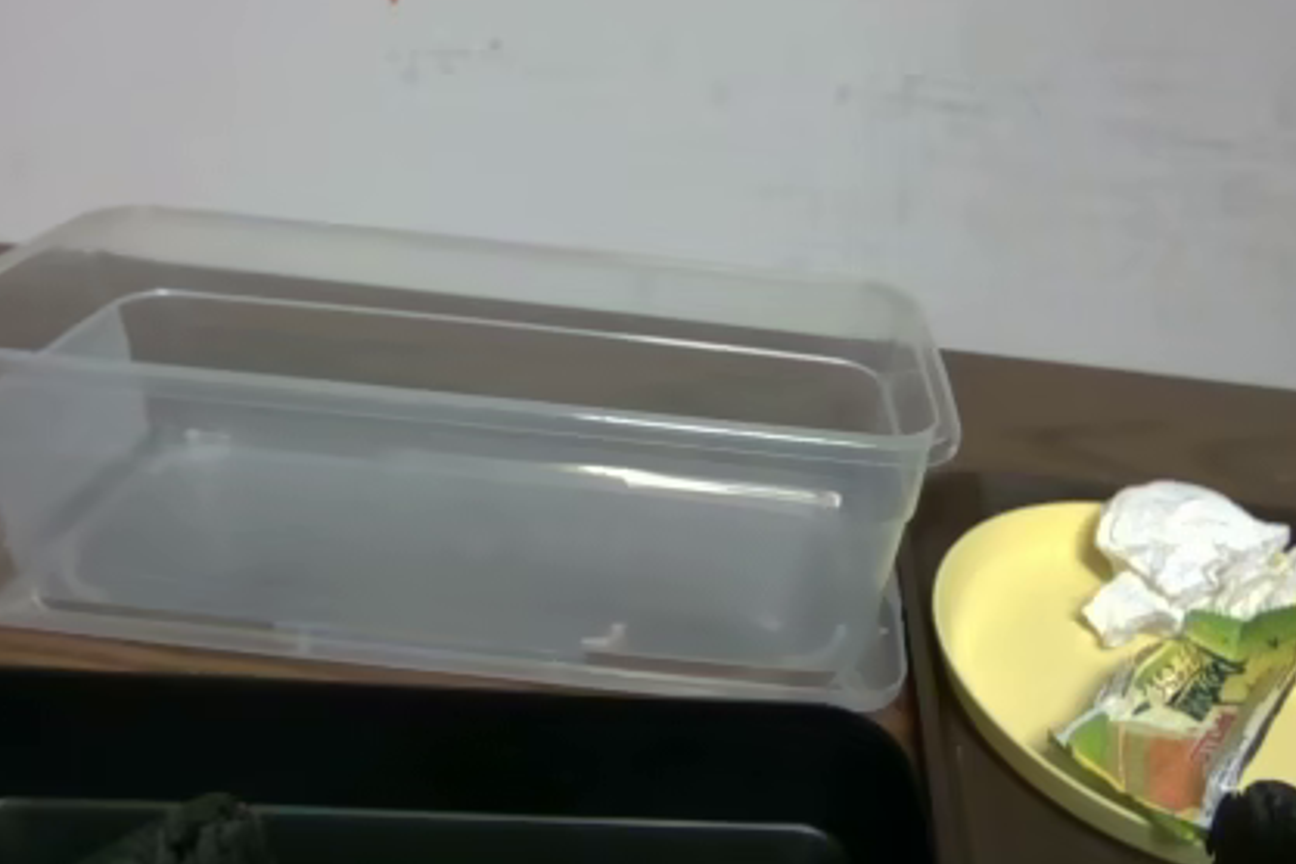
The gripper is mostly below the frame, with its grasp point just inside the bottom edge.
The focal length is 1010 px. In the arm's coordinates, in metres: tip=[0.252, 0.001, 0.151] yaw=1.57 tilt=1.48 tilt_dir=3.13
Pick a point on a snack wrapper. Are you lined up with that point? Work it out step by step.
Snack wrapper: pixel (1179, 697)
Spot straight below the gripper: below the picture
Gap right in the picture: about 0.173 m
Gap up in the picture: about 0.195 m
Picture right, in the arm's axes = (cos(yaw), sin(yaw)) = (cos(1.57), sin(1.57)) = (0.001, 1.000)
Picture up, in the arm's axes = (-sin(yaw), cos(yaw)) = (-1.000, 0.001)
Move = gap right * picture right + gap up * picture up = 0.173 * (0.001, 1.000) + 0.195 * (-1.000, 0.001) = (-0.195, 0.173) m
New position = tip + move = (0.252, 0.001) + (-0.195, 0.173) = (0.057, 0.174) m
Distance to move = sqrt((-0.195)^2 + 0.173^2) = 0.261 m
Lined up (within 0.02 m)? 0.261 >= 0.02, so no
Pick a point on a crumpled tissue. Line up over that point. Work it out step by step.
Crumpled tissue: pixel (1188, 548)
Spot straight below the gripper: below the picture
Gap right in the picture: about 0.194 m
Gap up in the picture: about 0.260 m
Picture right, in the arm's axes = (cos(yaw), sin(yaw)) = (cos(1.57), sin(1.57)) = (0.001, 1.000)
Picture up, in the arm's axes = (-sin(yaw), cos(yaw)) = (-1.000, 0.001)
Move = gap right * picture right + gap up * picture up = 0.194 * (0.001, 1.000) + 0.260 * (-1.000, 0.001) = (-0.260, 0.194) m
New position = tip + move = (0.252, 0.001) + (-0.260, 0.194) = (-0.008, 0.195) m
Distance to move = sqrt((-0.260)^2 + 0.194^2) = 0.324 m
Lined up to begin with (within 0.02 m)? 0.324 >= 0.02, so no
